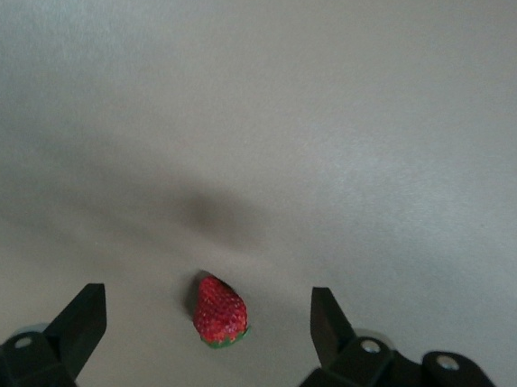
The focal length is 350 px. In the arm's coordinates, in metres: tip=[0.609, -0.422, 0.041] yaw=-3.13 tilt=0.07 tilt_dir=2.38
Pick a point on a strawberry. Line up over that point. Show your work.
Strawberry: at (220, 312)
Where the gripper would land: (210, 268)
Error right in the image ≈ 0.006 m
Error up in the image ≈ -0.020 m
Image right, in the arm's axes = (cos(yaw), sin(yaw)) = (cos(-3.13), sin(-3.13)) = (-1.000, -0.012)
Image up, in the arm's axes = (-sin(yaw), cos(yaw)) = (0.012, -1.000)
Move = error right × image right + error up × image up = 0.006 × (-1.000, -0.012) + (-0.020) × (0.012, -1.000) = (-0.006, 0.020) m
Target = tip + move = (0.609, -0.422) + (-0.006, 0.020) = (0.603, -0.402) m
Length of the move = √((-0.006)² + 0.020²) = 0.021 m
Lined up before moving (within 0.02 m)? 0.021 ≥ 0.02, so no
